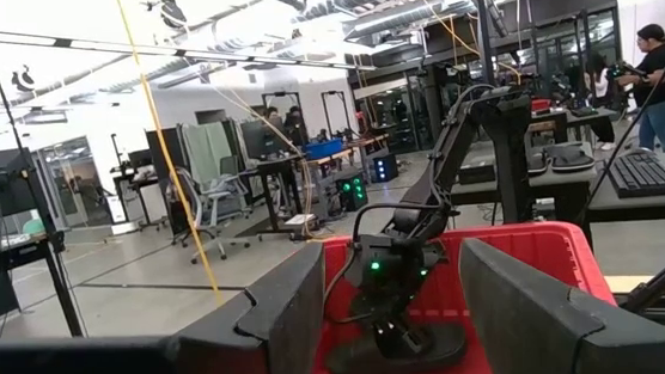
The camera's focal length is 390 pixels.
How far off is the surface at (x=602, y=25) from whoever took this picture in metres? Answer: 4.81
Which is nearest the camera out of the surface at (x=180, y=304) and the surface at (x=14, y=233)? Answer: surface at (x=14, y=233)
From the camera, how far is the surface at (x=506, y=210) in metres? Answer: 0.67
Need the farther of the surface at (x=105, y=184) and the surface at (x=236, y=288) from the camera. Answer: surface at (x=105, y=184)
What's the depth of the surface at (x=196, y=283) in this frame in metres? Answer: 3.81
